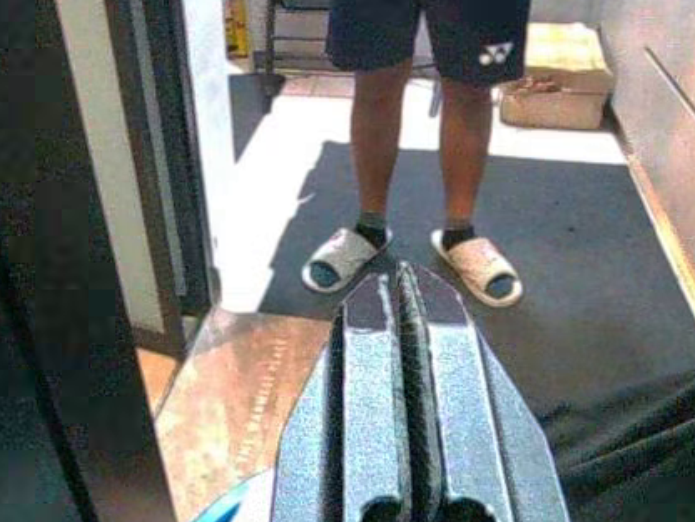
[request] What depth does the camera see point (497, 260) at (cm)? Round it.
[reply] 144 cm
[request] Quick one: point (76, 474) nearer the lens than point (9, 400)? Yes or no?
[reply] no
[request] Where along the depth axis is point (366, 435), counting from the camera (cm)? Round it.
[reply] 8 cm
[request] need distance point (9, 400) to point (497, 260)
Measure in cm. Round it.
[reply] 122 cm
[request] Could you estimate how far point (336, 37) is from the camera (cm)? Round it.
[reply] 119 cm
[request] How far does point (156, 241) lie from the point of view of this shot (cm)? Round it.
[reply] 113 cm
[request] is the camera less than 30 cm away from point (87, 204)
Yes or no?
[reply] no
[request] Checking: how far is point (76, 474) from point (366, 435) (cm)? Round it.
[reply] 39 cm
